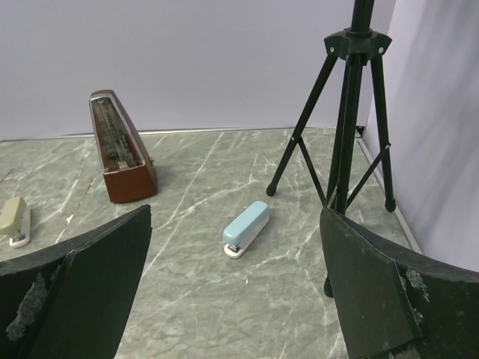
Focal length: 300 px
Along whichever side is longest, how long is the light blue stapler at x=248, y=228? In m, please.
0.105 meters
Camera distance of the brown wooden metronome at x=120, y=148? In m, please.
0.541 meters
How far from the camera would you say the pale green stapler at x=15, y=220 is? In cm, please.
50.1 centimeters
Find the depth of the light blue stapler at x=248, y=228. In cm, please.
46.2 centimeters
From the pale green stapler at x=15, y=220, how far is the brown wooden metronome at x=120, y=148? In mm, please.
212 millimeters
